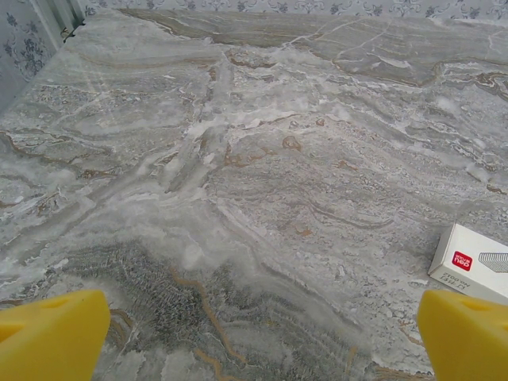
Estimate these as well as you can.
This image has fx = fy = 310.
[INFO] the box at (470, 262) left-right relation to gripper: right
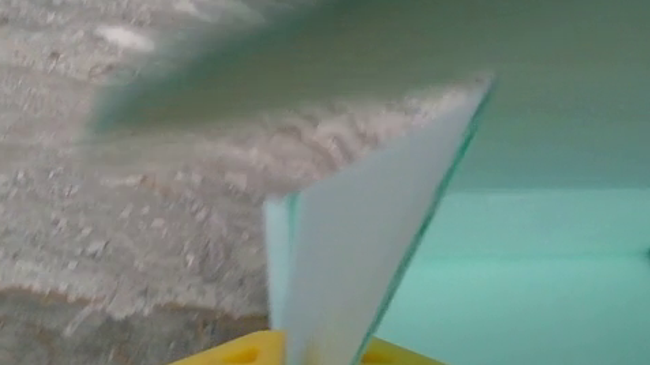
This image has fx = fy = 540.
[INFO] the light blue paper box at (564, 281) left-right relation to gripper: right
